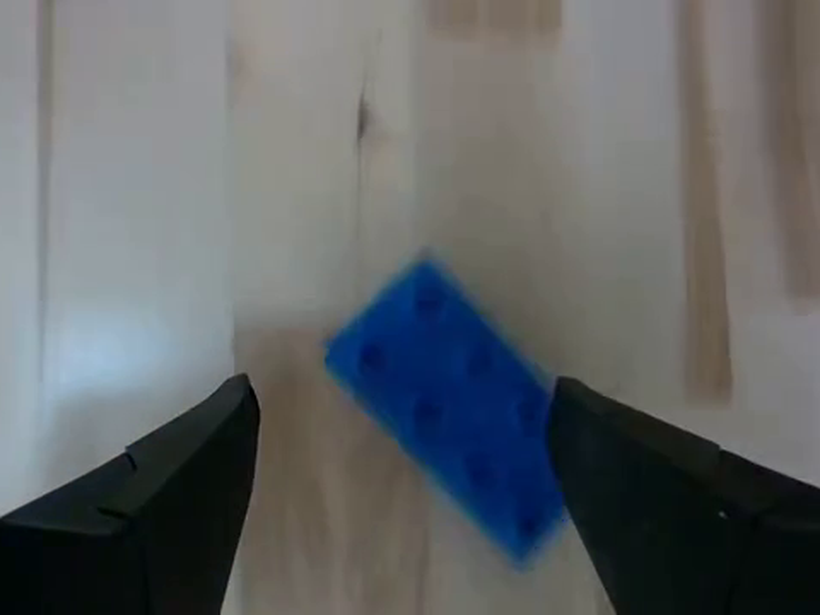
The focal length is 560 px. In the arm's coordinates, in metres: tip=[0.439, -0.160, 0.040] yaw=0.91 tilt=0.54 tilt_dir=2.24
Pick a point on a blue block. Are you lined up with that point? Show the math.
Blue block: at (436, 376)
Spot straight below the gripper: (394, 408)
Gap right in the picture ≈ 0.009 m
Gap up in the picture ≈ 0.006 m
Picture right, in the arm's axes = (cos(yaw), sin(yaw)) = (cos(0.91), sin(0.91)) = (0.614, 0.790)
Picture up, in the arm's axes = (-sin(yaw), cos(yaw)) = (-0.790, 0.614)
Move = gap right × picture right + gap up × picture up = 0.009 × (0.614, 0.790) + 0.006 × (-0.790, 0.614) = (0.001, 0.011) m
Target = tip + move = (0.439, -0.160) + (0.001, 0.011) = (0.440, -0.149) m
Length of the move = √(0.001² + 0.011²) = 0.011 m
Lined up (within 0.02 m)? 0.011 < 0.02, so yes
